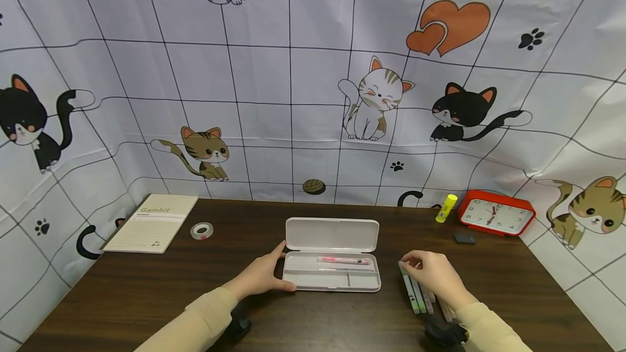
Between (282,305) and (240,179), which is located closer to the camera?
(282,305)

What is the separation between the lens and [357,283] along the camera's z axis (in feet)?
1.681

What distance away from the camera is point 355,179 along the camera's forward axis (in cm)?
67.3

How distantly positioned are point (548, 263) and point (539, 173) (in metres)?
0.228

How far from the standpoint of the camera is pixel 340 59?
0.499 meters

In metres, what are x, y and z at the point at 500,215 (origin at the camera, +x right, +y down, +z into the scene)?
(0.473, 0.111, 0.632)

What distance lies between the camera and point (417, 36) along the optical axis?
0.455 meters

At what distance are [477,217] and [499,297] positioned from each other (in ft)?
0.765

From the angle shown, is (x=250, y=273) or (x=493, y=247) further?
(x=493, y=247)

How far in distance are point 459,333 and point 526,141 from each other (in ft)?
1.437

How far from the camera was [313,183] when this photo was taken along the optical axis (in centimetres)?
68.5

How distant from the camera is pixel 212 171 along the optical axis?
2.196ft

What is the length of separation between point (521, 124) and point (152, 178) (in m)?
0.892

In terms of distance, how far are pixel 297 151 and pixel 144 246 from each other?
1.408ft

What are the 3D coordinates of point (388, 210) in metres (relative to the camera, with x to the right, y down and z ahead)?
(0.219, 0.113, 0.729)

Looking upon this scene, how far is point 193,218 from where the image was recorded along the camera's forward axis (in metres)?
0.661

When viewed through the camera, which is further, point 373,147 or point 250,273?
point 373,147

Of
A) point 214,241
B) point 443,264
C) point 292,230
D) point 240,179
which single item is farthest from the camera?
point 240,179

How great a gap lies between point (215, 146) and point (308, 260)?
371mm

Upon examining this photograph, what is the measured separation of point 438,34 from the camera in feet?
1.442

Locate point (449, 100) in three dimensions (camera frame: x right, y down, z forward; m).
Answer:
(0.281, -0.172, 0.517)

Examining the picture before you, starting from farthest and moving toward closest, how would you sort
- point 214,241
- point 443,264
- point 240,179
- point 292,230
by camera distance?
point 240,179 > point 214,241 > point 292,230 > point 443,264

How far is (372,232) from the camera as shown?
54.7 centimetres
